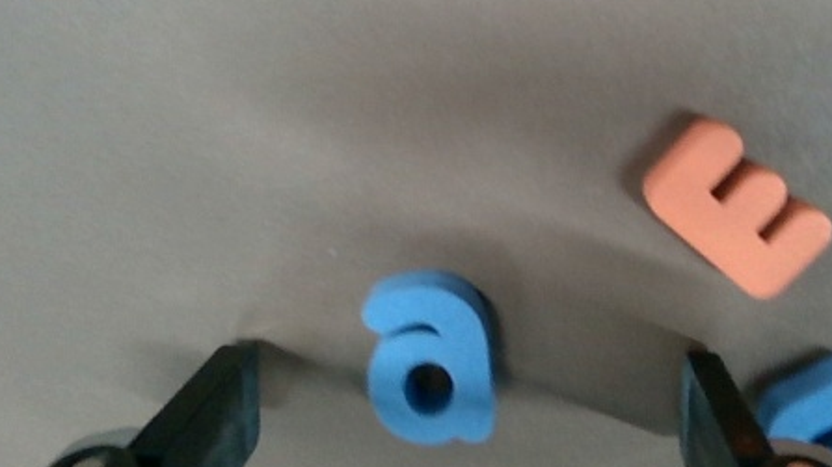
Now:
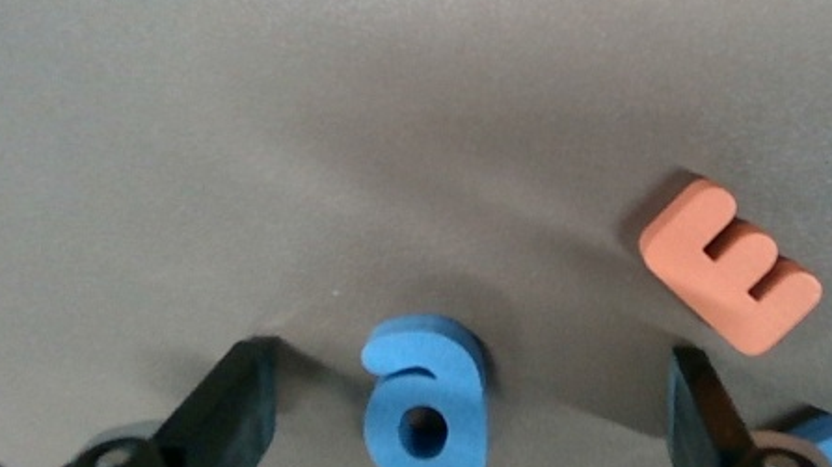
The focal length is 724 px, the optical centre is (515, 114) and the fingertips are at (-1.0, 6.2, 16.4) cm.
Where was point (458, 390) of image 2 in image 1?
[462, 346]
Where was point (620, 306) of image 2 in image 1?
[626, 256]
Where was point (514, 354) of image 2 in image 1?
[519, 306]
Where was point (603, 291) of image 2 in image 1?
[608, 241]
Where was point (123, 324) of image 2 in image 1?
[108, 310]
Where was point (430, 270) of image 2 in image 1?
[429, 225]
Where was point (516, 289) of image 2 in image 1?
[518, 241]
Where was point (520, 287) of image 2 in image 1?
[522, 239]
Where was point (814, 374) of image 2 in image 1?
[825, 315]
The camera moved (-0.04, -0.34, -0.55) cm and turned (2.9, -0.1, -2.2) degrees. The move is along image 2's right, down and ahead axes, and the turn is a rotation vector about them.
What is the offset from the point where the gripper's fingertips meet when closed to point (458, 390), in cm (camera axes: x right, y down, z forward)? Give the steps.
Match in image 1: (462, 346)
Lens distortion: small
With the camera's turn undone = (462, 346) rotated by (-2.9, 0.1, 2.2) degrees = (453, 385)
Parallax in x = 453 − 458 = -5 px, too small to triangulate
Depth by eye ≈ 14.2 cm
Right of the camera = (x − centre x) × depth / focal length = (458 − 515) × 14.2 / 724 = -1.1 cm
Down from the camera = (y − centre y) × depth / focal length = (390 − 114) × 14.2 / 724 = 5.4 cm
Offset = (right, down, depth) − fingertips = (-1.1, 5.4, 14.2) − (-1.0, 6.2, 16.4) = (-0.1, -0.8, -2.2) cm
Between the fingers? yes
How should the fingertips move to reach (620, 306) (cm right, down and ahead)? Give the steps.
Match in image 1: (626, 256)
Lens distortion: small
With the camera's turn undone = (626, 256) rotated by (-2.9, 0.1, 2.2) degrees = (622, 299)
Parallax in y = 299 − 306 = -7 px, too small to triangulate
Depth by eye ≈ 14.5 cm
Right of the camera = (x − centre x) × depth / focal length = (620 − 515) × 14.5 / 724 = 2.1 cm
Down from the camera = (y − centre y) × depth / focal length = (306 − 114) × 14.5 / 724 = 3.8 cm
Offset = (right, down, depth) − fingertips = (2.1, 3.8, 14.5) − (-1.0, 6.2, 16.4) = (3.1, -2.4, -1.9) cm
Between the fingers? no
